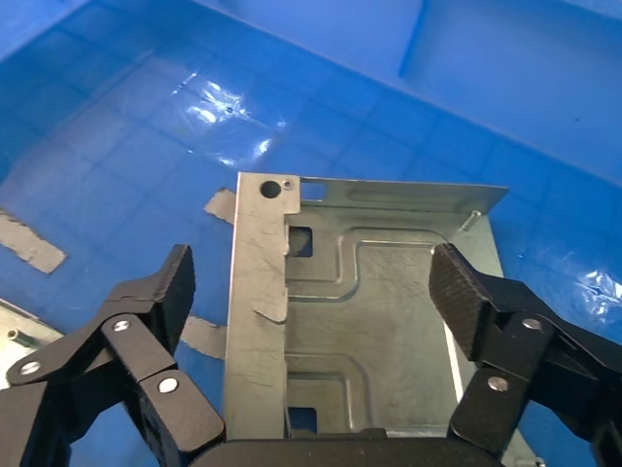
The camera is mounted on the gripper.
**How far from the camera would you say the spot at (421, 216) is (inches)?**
9.3 inches

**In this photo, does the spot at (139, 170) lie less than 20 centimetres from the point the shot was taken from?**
No

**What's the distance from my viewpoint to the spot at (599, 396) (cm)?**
9.6 centimetres

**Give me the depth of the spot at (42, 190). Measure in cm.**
24.1 centimetres

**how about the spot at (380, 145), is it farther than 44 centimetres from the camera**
No

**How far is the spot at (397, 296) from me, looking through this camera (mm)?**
212 millimetres

